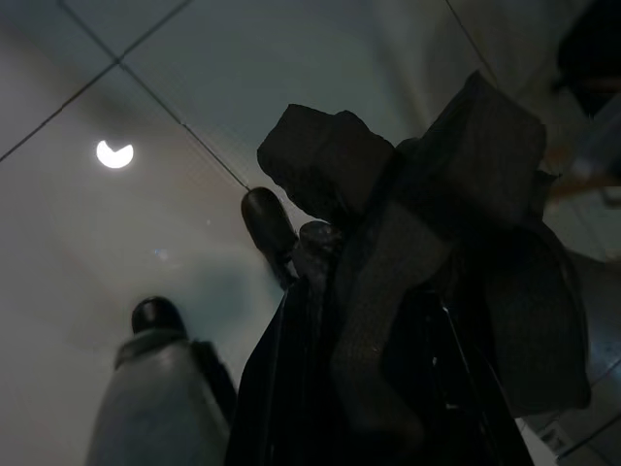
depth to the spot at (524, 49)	93.8 cm
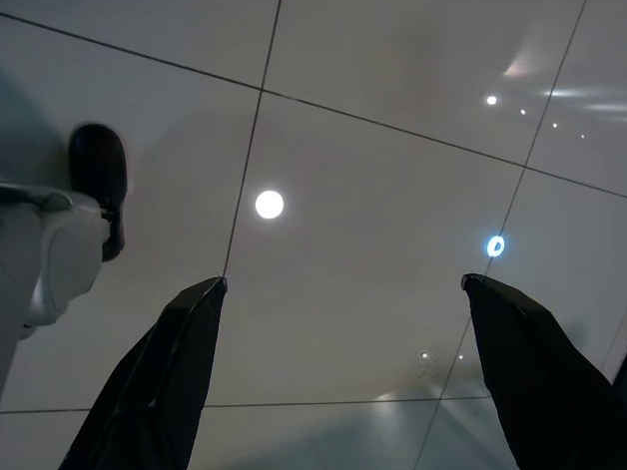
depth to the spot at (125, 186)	55.2 cm
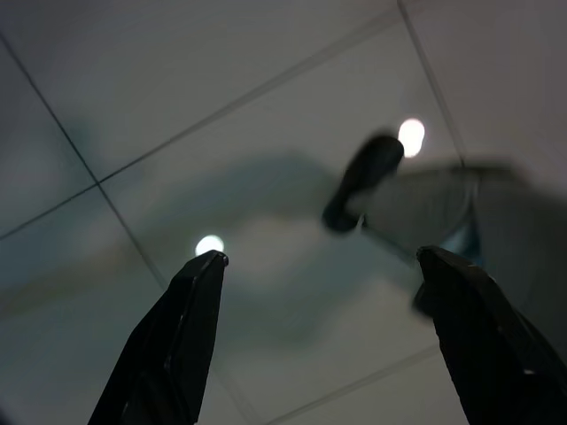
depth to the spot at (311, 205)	59.0 cm
